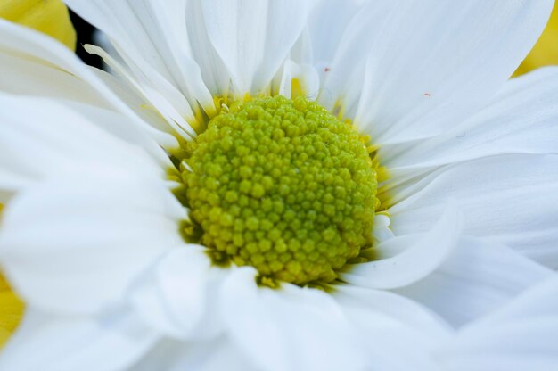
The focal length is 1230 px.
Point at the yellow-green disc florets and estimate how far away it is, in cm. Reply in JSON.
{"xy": [281, 189], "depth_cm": 10.9}
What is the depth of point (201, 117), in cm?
11.7
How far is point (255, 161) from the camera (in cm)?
11.0
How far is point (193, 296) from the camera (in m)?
0.096
